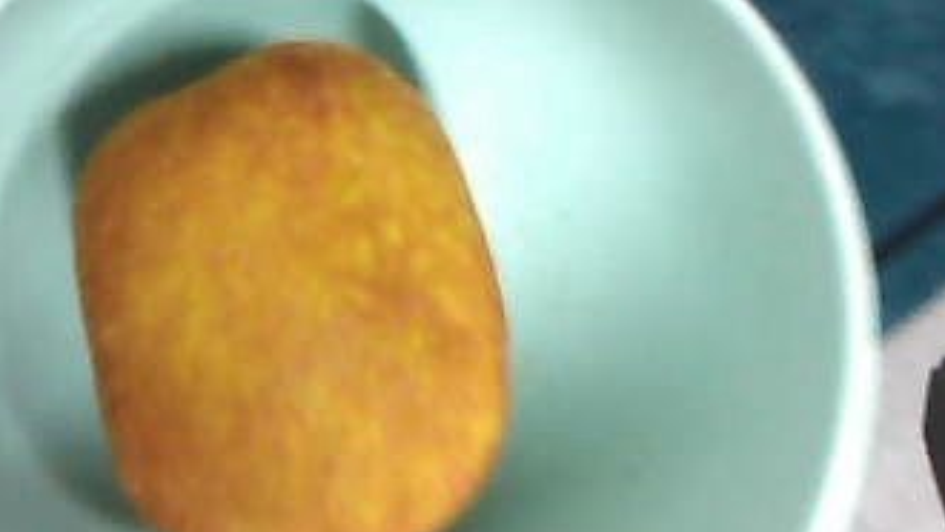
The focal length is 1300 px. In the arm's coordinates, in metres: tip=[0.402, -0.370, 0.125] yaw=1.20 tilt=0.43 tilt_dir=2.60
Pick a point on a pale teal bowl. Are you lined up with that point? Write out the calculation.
Pale teal bowl: pixel (662, 61)
Going straight down, the gripper lands at: (436, 341)
Error right in the image ≈ 0.032 m
Error up in the image ≈ 0.036 m
Image right, in the arm's axes = (cos(yaw), sin(yaw)) = (cos(1.20), sin(1.20)) = (0.362, 0.932)
Image up, in the arm's axes = (-sin(yaw), cos(yaw)) = (-0.932, 0.362)
Move = error right × image right + error up × image up = 0.032 × (0.362, 0.932) + 0.036 × (-0.932, 0.362) = (-0.022, 0.043) m
Target = tip + move = (0.402, -0.370) + (-0.022, 0.043) = (0.380, -0.327) m
Distance to move = √((-0.022)² + 0.043²) = 0.048 m
Lined up (within 0.02 m)? 0.048 ≥ 0.02, so no
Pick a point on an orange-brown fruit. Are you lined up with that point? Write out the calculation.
Orange-brown fruit: pixel (293, 304)
Going straight down, the gripper lands at: (436, 341)
Error right in the image ≈ -0.018 m
Error up in the image ≈ 0.005 m
Image right, in the arm's axes = (cos(yaw), sin(yaw)) = (cos(1.20), sin(1.20)) = (0.362, 0.932)
Image up, in the arm's axes = (-sin(yaw), cos(yaw)) = (-0.932, 0.362)
Move = error right × image right + error up × image up = -0.018 × (0.362, 0.932) + 0.005 × (-0.932, 0.362) = (-0.011, -0.015) m
Target = tip + move = (0.402, -0.370) + (-0.011, -0.015) = (0.391, -0.385) m
Distance to move = √((-0.011)² + (-0.015)²) = 0.019 m
Lined up (within 0.02 m)? 0.019 < 0.02, so yes
